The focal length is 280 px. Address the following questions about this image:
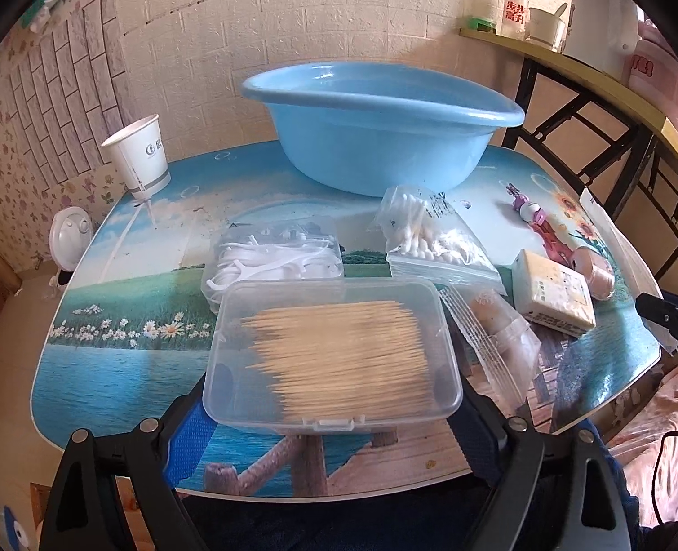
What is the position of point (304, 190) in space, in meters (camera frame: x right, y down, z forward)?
(-0.030, -0.075, 0.234)

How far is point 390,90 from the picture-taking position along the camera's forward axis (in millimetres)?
294

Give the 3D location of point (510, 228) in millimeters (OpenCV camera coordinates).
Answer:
(150, -43, 207)

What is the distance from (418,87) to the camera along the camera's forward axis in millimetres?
279

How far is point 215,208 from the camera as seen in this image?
8.82 inches

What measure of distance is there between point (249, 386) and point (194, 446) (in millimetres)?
29

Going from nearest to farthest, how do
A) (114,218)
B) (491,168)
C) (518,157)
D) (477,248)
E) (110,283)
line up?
(477,248) → (110,283) → (114,218) → (491,168) → (518,157)

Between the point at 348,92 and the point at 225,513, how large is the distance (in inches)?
16.05

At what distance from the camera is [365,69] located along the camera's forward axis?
0.285 meters

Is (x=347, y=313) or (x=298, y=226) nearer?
(x=347, y=313)

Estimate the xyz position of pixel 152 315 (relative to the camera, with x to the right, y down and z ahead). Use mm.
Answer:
(-124, 25, 152)

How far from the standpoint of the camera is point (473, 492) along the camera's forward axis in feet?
0.289

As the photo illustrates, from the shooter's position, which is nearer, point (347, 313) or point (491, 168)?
point (347, 313)

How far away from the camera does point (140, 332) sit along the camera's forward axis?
143 millimetres

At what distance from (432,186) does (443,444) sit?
0.182 m

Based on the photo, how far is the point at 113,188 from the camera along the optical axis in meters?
0.706

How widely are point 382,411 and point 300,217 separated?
162mm

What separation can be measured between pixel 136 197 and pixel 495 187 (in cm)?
40.1

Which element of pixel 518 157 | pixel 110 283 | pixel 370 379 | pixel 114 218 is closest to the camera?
pixel 370 379

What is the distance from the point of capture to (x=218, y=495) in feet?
0.287

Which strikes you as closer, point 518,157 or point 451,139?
point 451,139

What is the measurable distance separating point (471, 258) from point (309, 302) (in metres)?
0.097

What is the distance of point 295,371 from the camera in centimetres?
8.8
